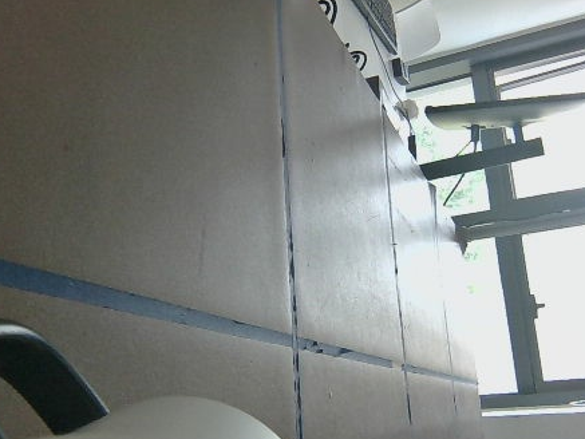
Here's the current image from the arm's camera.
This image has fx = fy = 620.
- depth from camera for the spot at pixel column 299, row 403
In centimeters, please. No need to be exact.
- Somewhere near 49 cm.
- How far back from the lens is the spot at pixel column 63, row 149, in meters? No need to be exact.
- 0.28 m, roughly.
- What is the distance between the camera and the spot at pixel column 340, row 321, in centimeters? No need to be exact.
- Roughly 61 cm from the viewpoint.
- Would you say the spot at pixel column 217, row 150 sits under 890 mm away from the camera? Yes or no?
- Yes.
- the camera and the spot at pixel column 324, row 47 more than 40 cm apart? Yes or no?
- Yes.
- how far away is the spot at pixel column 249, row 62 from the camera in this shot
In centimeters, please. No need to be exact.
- Estimated at 51 cm.
